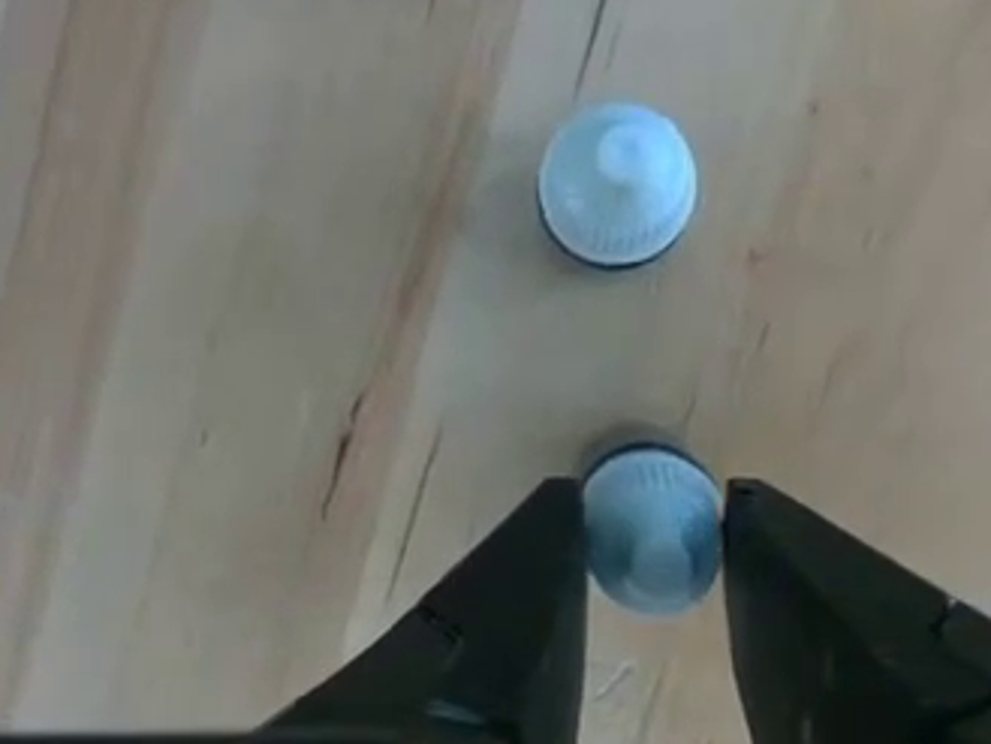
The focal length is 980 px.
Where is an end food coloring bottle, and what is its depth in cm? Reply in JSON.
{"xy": [649, 528], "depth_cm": 10.5}
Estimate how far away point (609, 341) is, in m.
0.14
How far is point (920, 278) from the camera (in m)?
0.14
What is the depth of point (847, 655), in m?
0.07
